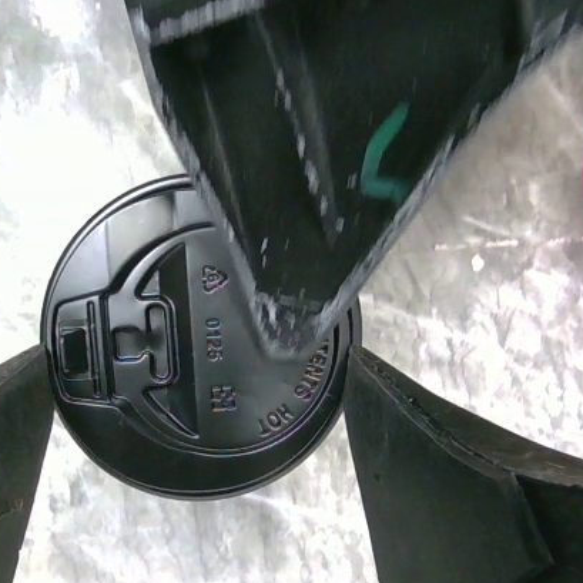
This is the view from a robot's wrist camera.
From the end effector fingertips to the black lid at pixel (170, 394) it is 0.5in.
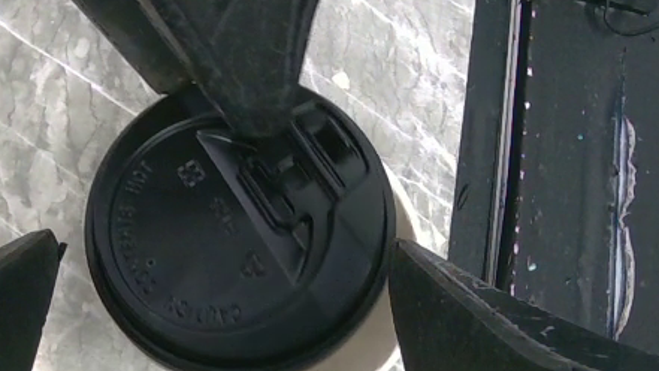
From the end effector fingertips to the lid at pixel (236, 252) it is 0.2in.
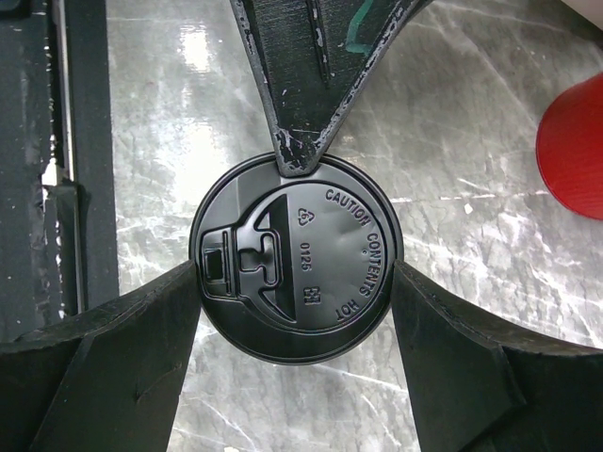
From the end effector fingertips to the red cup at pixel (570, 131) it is 8.5in.
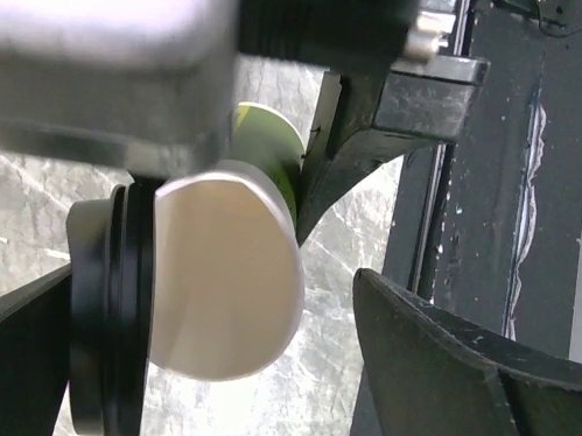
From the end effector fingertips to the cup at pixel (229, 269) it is 0.3in.
